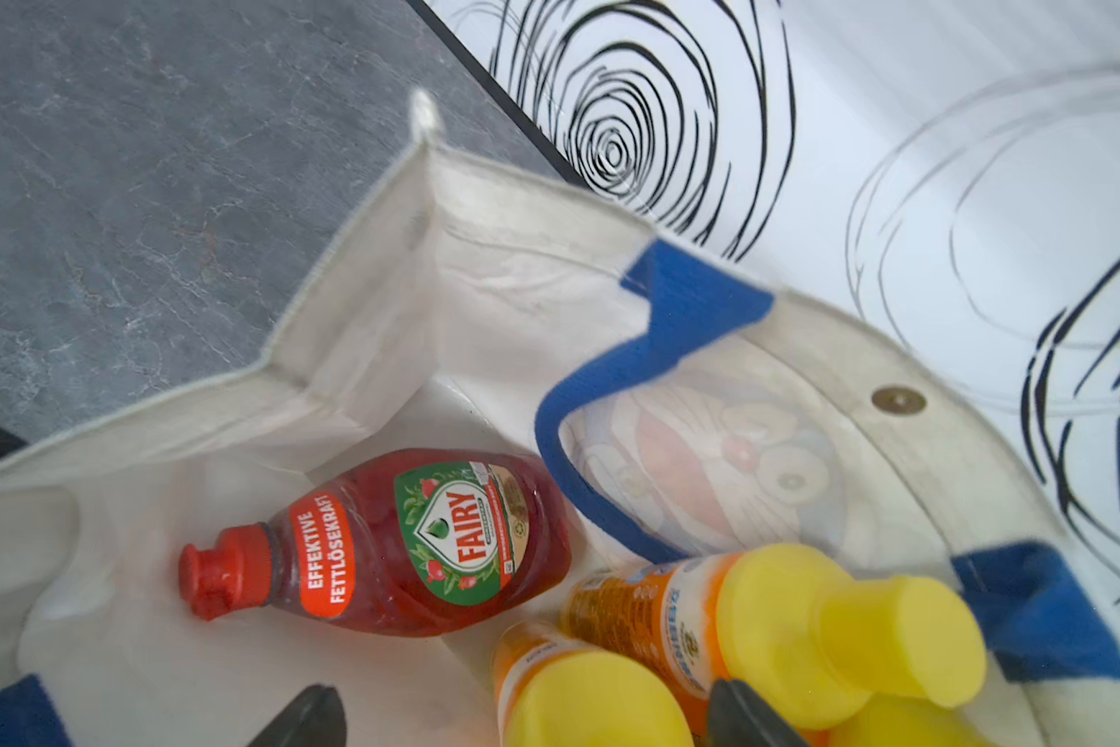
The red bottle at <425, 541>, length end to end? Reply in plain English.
The longest visible dimension of the red bottle at <425, 541> is 0.182 metres.
